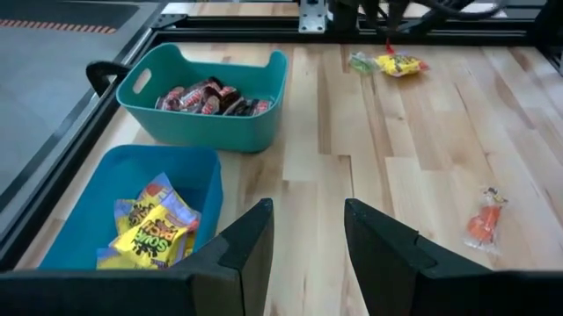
Looking down the gripper's axis, the fingertips are behind the blue bin near column 132, row 163 by 8.0 in.
Relative to the jaws, the side-to-side position of the teal bin near column 243, row 134 is 2.3 in left.
The forward offset of the teal bin near column 243, row 134 from the gripper's fingertips along the tool axis is 9.2 in.
I need to move sideways to line up with the blue bin near column 132, row 163, and the move is 7.2 in left.
